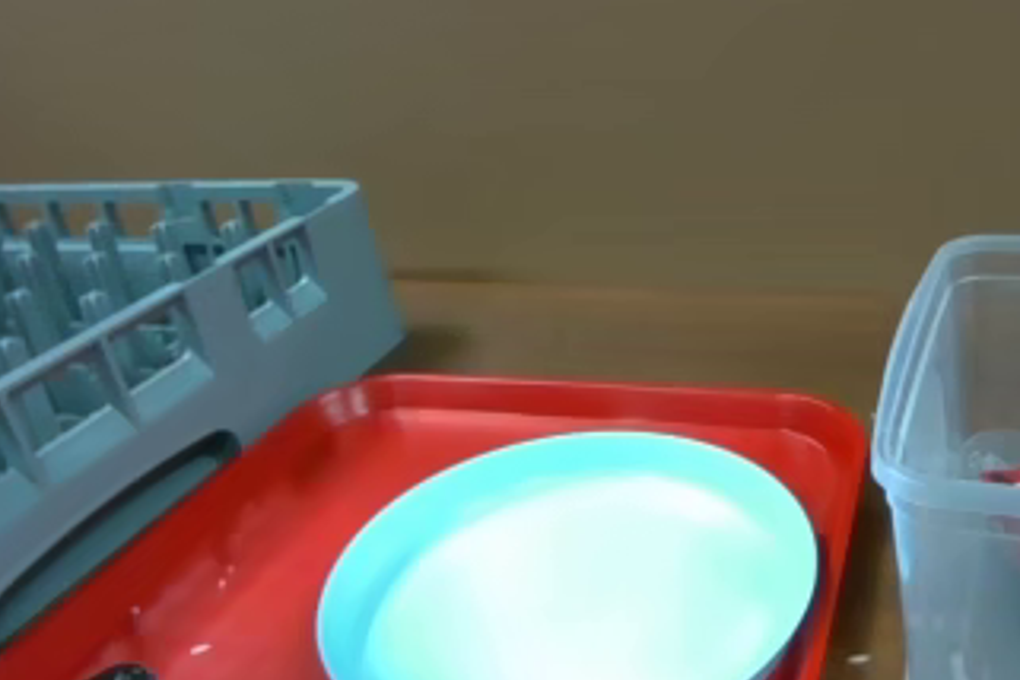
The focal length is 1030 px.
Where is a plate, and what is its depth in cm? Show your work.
Pixel: (564, 598)
Edge pixels: (319, 605), (808, 605)
Span in pixels = 808 − 319 = 489 px
Actual span ≈ 18.0 cm
Depth = focal length × actual span ÷ span in pixels = 1030 × 18.0 ÷ 489 = 37.9 cm
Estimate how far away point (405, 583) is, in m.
0.41
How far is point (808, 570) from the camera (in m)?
0.37
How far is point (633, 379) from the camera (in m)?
0.56
